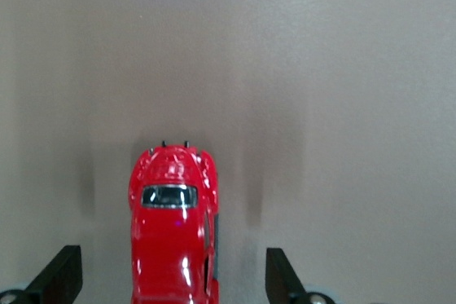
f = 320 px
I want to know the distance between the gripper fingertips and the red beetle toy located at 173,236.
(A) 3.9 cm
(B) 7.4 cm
A
